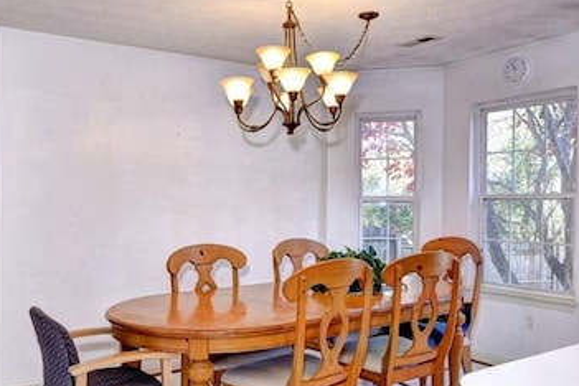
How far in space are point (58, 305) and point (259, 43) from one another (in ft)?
7.30

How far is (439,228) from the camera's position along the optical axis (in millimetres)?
4913

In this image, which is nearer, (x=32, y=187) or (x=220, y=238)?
(x=32, y=187)

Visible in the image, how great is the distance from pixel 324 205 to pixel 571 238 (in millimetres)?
1913

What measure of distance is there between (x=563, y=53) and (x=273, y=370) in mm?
2990

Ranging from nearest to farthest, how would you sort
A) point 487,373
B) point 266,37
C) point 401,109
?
point 487,373, point 266,37, point 401,109

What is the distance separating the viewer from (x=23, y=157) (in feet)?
12.3

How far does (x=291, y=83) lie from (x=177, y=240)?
1.96m

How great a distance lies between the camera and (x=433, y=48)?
14.5ft

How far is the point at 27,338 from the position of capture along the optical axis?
147 inches

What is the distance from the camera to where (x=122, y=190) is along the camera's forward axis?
4164mm

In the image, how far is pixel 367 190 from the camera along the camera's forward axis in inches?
204

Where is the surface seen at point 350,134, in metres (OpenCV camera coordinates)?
(0.51, -0.49, 5.19)

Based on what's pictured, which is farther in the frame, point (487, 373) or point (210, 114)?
point (210, 114)

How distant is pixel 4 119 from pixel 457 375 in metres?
3.14

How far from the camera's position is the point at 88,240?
158 inches

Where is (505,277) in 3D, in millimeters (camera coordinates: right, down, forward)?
(1643, 654, 4599)

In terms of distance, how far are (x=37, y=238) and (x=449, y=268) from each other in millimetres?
2549

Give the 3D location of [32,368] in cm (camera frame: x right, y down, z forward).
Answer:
(-168, 114, 377)

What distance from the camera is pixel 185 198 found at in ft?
14.6

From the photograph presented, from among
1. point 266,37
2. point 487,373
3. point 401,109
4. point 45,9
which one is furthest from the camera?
point 401,109

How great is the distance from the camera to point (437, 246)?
422 centimetres
